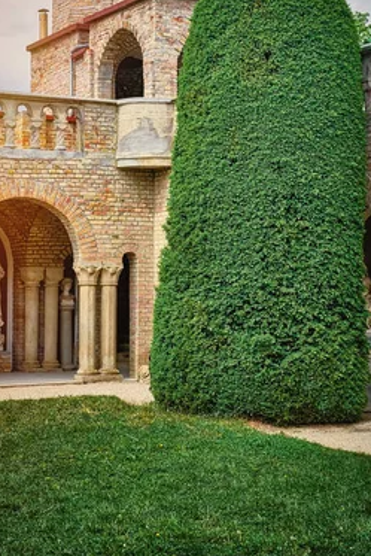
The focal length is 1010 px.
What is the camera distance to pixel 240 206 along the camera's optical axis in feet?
44.2

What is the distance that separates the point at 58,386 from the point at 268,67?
770 centimetres

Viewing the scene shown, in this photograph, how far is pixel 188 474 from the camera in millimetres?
9477

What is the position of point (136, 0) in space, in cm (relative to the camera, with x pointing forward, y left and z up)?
(2164, 108, 605)

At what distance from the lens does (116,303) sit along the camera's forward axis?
20.9 meters

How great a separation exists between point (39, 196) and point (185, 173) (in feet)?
15.9

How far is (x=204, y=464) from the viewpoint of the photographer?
991cm

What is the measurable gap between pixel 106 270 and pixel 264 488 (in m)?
10.8

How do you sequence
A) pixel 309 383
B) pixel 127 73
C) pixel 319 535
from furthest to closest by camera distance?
pixel 127 73 → pixel 309 383 → pixel 319 535

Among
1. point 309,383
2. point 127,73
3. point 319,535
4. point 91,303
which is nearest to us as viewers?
point 319,535

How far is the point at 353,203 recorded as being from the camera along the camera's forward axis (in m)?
13.5

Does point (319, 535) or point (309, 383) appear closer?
point (319, 535)

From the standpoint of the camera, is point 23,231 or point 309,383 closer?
point 309,383

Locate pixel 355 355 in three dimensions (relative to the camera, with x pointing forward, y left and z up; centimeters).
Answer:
(1327, -223, -101)

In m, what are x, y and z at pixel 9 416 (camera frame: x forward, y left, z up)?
(13.49, 2.33, -1.83)

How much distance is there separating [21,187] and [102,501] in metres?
10.8

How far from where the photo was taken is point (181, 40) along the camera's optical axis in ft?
70.5

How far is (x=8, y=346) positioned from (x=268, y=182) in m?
10.1

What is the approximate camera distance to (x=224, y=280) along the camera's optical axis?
13554 millimetres

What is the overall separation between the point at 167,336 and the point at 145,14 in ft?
32.5

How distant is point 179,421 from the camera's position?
12929 mm

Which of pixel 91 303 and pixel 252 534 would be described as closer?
pixel 252 534
